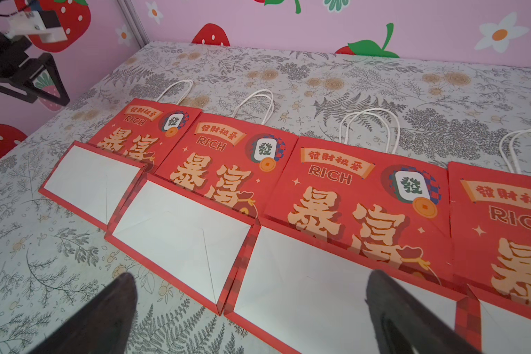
In this image, the bag at (227, 162) sits on the gripper's left.
The side of the gripper that the red paper at (520, 224) is on is the right.
The approach-axis offset between the TCP and the bag at (227, 162) is 11 in.
